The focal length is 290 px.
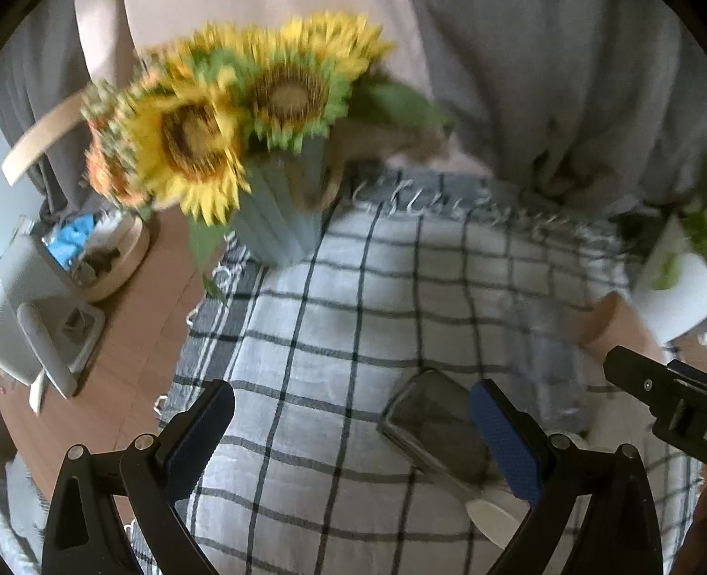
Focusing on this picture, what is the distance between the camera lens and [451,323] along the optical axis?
273 millimetres

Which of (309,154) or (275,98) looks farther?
(309,154)

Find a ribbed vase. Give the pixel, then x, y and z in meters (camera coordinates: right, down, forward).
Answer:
(280, 216), at (-0.068, -0.066, 0.258)

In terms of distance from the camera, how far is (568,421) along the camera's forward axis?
19.7cm

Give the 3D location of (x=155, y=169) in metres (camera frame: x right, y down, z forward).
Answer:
(-0.125, -0.077, 0.139)

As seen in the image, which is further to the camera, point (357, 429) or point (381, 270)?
point (381, 270)

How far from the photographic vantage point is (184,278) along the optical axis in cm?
33.5

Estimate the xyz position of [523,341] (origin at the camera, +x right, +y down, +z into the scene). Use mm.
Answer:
(174, 53, 254)

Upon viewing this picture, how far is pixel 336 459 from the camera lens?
200mm

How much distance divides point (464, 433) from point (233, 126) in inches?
8.82

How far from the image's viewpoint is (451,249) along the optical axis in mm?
334

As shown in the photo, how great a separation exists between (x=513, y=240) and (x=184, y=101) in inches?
14.86

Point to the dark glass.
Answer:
[435, 422]

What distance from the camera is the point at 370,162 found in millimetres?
374

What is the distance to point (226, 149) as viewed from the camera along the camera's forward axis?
12.5 cm

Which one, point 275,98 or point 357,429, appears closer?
point 275,98

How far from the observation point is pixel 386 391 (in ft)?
0.771

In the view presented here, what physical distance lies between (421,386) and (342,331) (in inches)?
4.22

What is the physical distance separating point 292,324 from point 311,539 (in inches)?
7.93
